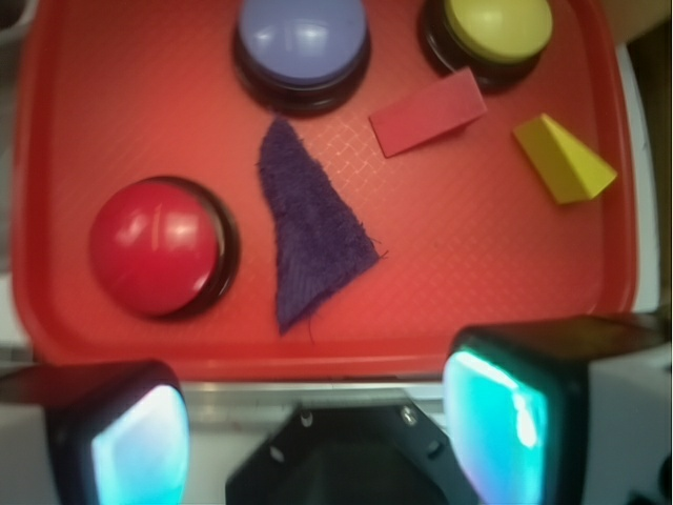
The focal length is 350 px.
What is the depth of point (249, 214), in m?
0.216
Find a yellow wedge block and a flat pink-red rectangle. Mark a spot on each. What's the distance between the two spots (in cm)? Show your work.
Yellow wedge block: at (563, 160), depth ~ 20.6 cm
Flat pink-red rectangle: at (428, 112), depth ~ 21.1 cm
Offset in the image plane ~ 8.9 cm
Depth offset = 21.1 - 20.6 = 0.5 cm
Straight-line distance = sqrt(offset in the image plane**2 + depth offset**2) = sqrt(8.9**2 + 0.5**2) = 8.9 cm
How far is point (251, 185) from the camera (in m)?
0.217
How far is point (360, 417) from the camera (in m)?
0.204
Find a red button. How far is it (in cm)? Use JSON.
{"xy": [156, 247], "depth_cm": 17.9}
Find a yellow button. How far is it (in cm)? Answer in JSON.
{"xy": [496, 29], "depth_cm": 19.3}
